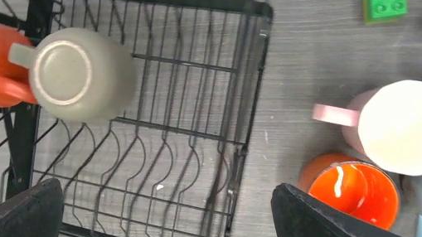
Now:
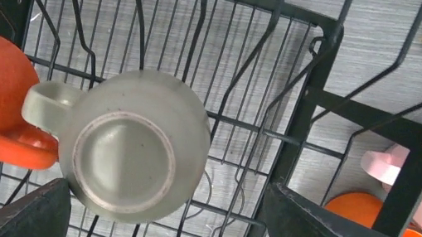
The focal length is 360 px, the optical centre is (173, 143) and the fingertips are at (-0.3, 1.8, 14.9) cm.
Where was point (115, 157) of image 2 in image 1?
[57, 70]
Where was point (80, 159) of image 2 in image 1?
[38, 73]
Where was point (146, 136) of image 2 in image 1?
[75, 55]
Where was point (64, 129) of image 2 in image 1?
[29, 59]
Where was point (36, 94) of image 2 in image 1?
[16, 44]
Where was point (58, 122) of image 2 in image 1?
[27, 56]
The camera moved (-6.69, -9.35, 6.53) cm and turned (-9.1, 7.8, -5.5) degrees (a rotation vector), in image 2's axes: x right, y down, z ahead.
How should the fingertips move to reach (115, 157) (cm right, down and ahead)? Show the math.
Same point in image 1: (57, 70)
Lens distortion: small
Without the rotation = (57, 70) rotated by (9.1, -7.8, 5.5) degrees = (4, -13)
Shift in y = -13 - 157 = -170 px
Pixels from centre = -13 - 143 = -156 px
Depth = (focal length · move down - pixels from centre · move ahead) / shift = (360 · (-9.35) - (-156) · 6.53) / (-170) = (-3366 - (-1018.68)) / (-170) = -2347.32 / (-170) = 13.8 cm
Right of the camera = (x - centre x) · depth / focal length = (115 - 173) · 13.8 / 360 = -2.2 cm
Down from the camera = (y - centre y) · depth / focal length = (157 - 143) · 13.8 / 360 = 0.5 cm
From the fingertips = (right, down, depth) - fingertips = (-2.2, 0.5, 13.8) - (-0.3, 1.8, 14.9) = (-1.9, -1.3, -1.1) cm
Between the fingers? maybe
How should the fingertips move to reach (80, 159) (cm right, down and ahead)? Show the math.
Same point in image 1: (38, 73)
Lens distortion: small
Without the rotation = (38, 73) rotated by (9.1, -7.8, 5.5) degrees = (-19, -12)
Shift in y = -12 - 159 = -171 px
Pixels from centre = -12 - 143 = -155 px
Depth = (focal length · move down - pixels from centre · move ahead) / shift = (360 · (-9.35) - (-155) · 6.53) / (-171) = (-3366 - (-1012.15)) / (-171) = -2353.85 / (-171) = 13.8 cm
Right of the camera = (x - centre x) · depth / focal length = (80 - 173) · 13.8 / 360 = -3.6 cm
Down from the camera = (y - centre y) · depth / focal length = (159 - 143) · 13.8 / 360 = 0.6 cm
From the fingertips = (right, down, depth) - fingertips = (-3.6, 0.6, 13.8) - (-0.3, 1.8, 14.9) = (-3.3, -1.2, -1.1) cm
Between the fingers? maybe
